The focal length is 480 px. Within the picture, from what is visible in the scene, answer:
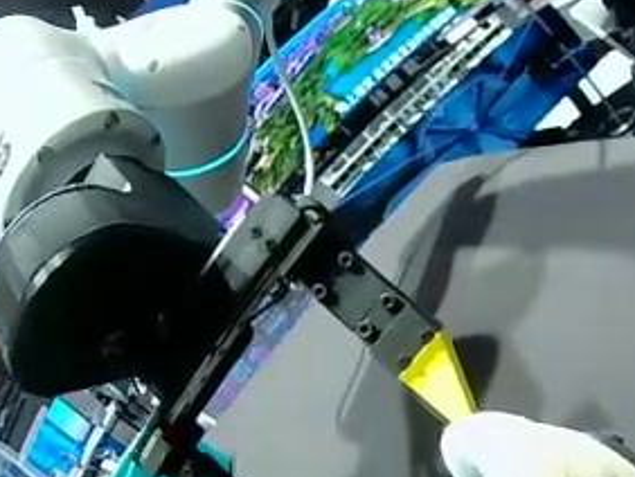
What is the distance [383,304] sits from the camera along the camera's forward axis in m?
0.156

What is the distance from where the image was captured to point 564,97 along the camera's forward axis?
7.691 ft

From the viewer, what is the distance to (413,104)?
237.7cm

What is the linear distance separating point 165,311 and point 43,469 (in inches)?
226.74

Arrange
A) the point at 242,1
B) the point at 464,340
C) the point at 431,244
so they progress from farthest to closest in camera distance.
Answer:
the point at 431,244 > the point at 242,1 > the point at 464,340

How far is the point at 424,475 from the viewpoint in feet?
0.933

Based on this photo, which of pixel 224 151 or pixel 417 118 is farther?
pixel 417 118

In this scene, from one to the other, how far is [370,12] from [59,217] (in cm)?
238.7

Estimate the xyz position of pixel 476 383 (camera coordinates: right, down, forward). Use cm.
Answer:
(11.2, 10.3, 31.5)

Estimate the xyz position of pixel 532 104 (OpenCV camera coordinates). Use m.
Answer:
(1.096, -0.769, 2.323)

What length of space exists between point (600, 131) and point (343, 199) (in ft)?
4.487

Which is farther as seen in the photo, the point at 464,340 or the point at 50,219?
the point at 464,340

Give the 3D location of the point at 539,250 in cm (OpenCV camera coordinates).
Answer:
(18.6, 0.6, 37.4)

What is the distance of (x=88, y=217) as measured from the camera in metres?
0.131

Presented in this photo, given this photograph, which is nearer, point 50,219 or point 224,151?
point 50,219

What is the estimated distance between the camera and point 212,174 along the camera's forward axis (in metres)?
0.342

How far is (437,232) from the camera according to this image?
619 millimetres

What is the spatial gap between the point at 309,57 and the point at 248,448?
6.494 feet

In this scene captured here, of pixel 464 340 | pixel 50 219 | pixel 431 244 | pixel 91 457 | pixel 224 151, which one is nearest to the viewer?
pixel 50 219

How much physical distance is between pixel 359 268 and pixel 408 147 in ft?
7.558

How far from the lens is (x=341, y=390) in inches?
20.01

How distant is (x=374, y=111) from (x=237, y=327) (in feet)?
7.655

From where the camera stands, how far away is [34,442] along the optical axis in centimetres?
453.1
